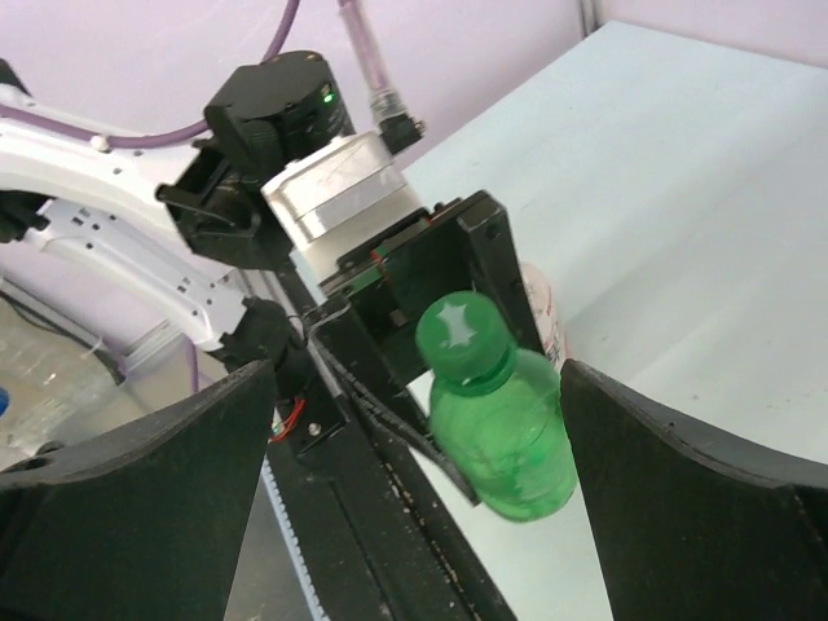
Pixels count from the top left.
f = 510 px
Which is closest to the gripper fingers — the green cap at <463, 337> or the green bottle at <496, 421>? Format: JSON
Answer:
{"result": "green cap"}
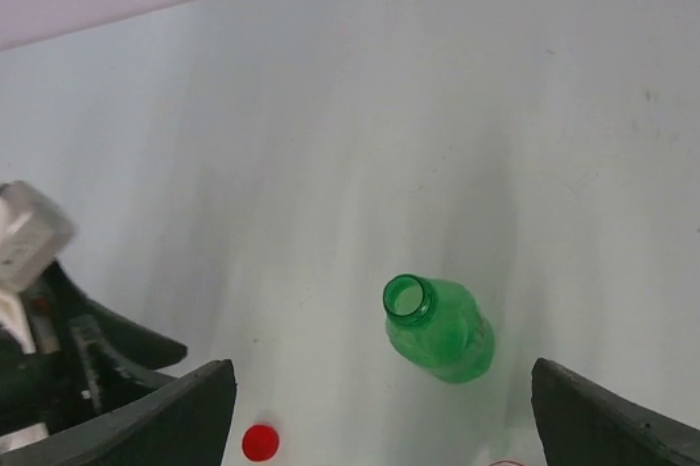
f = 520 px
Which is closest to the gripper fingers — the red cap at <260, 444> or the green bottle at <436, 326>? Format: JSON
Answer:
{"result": "green bottle"}
